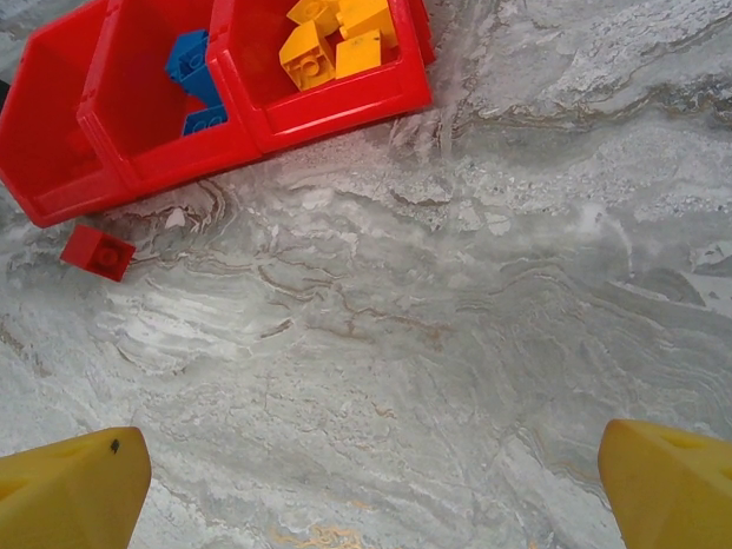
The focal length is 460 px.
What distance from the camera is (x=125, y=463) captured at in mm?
87

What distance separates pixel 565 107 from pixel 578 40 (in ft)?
0.15

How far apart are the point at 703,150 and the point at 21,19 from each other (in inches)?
34.45

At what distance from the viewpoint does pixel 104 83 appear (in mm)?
336

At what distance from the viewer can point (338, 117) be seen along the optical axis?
0.953 ft

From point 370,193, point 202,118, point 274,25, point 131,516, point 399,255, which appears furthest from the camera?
point 202,118

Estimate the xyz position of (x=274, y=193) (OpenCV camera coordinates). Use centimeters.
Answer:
(-6.6, -5.8, 33.3)

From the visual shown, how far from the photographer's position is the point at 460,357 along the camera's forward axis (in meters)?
0.24

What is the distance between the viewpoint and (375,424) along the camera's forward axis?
24.4cm

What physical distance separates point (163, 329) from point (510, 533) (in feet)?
0.86

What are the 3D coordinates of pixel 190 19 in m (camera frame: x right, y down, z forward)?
(-0.143, -0.209, 0.373)

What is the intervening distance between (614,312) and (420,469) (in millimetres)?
120

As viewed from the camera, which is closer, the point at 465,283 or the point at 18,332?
the point at 465,283

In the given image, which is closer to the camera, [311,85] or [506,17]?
[506,17]

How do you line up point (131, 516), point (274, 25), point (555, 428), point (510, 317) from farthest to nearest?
point (274, 25), point (510, 317), point (555, 428), point (131, 516)

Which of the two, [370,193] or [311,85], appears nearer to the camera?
[370,193]

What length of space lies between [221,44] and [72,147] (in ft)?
0.79

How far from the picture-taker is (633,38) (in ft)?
0.84

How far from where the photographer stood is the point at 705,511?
0.216 feet

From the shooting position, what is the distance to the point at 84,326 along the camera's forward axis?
37.5cm

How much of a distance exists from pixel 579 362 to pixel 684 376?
0.04 metres

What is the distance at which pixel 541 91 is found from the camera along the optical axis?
10.57 inches

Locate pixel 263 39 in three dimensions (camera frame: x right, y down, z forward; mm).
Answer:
(-70, -161, 313)
